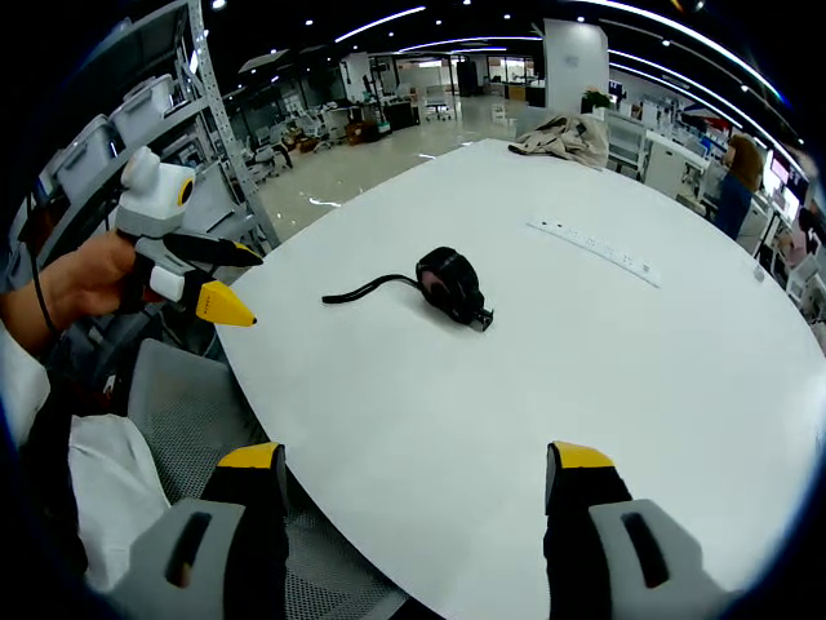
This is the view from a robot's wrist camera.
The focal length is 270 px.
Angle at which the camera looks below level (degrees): 48
